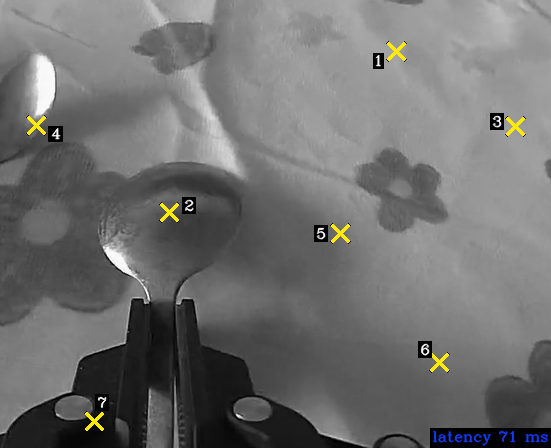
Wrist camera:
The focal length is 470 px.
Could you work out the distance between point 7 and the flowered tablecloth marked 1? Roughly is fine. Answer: 8 inches
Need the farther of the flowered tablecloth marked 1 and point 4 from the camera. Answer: the flowered tablecloth marked 1
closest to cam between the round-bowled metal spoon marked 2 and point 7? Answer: point 7
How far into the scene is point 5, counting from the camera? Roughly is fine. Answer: 6 inches
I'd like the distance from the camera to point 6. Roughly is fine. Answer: 5 inches
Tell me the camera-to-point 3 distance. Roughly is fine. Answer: 8 inches
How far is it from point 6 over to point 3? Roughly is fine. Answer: 5 inches
